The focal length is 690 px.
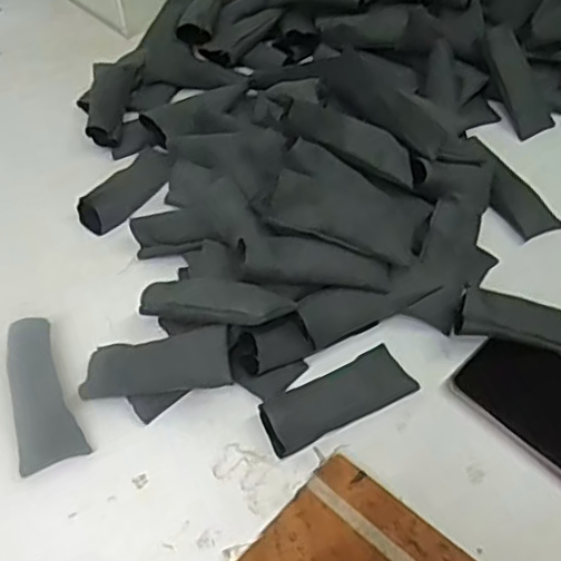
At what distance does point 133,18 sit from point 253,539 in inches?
23.00

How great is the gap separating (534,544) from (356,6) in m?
0.506

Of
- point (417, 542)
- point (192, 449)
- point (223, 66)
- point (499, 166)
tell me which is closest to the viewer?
point (417, 542)

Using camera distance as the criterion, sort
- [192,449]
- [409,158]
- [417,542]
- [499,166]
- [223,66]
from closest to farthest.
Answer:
[417,542]
[192,449]
[409,158]
[499,166]
[223,66]

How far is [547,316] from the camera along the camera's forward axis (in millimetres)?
484

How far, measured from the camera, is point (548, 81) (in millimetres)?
682

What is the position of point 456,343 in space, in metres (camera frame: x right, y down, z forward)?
(0.126, 0.045, 0.492)

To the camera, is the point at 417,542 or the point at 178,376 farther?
the point at 178,376

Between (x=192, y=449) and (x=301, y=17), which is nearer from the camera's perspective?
(x=192, y=449)

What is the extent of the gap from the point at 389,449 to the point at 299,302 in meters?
0.113

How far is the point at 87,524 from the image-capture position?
1.368ft

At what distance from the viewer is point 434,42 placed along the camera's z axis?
2.139ft

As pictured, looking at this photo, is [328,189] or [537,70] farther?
[537,70]

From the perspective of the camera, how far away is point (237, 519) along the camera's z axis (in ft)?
1.376

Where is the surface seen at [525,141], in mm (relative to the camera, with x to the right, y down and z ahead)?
(229, -129, 641)

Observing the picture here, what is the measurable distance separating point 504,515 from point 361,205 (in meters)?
0.220

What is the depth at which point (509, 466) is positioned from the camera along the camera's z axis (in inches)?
17.14

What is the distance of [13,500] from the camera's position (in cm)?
42.7

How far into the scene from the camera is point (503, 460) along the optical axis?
17.24 inches

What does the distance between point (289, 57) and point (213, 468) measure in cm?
44.1

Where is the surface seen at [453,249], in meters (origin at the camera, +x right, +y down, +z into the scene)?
(0.130, -0.023, 0.516)

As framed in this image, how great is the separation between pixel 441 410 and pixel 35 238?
0.353 metres

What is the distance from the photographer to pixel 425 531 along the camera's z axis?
0.402m
